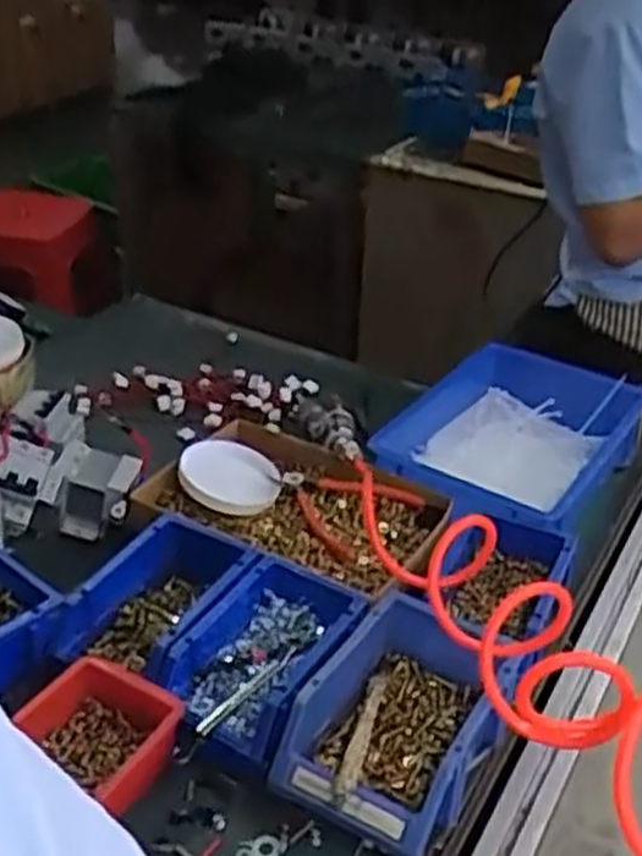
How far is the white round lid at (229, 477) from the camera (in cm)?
92.7
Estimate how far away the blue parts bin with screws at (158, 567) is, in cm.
81.3
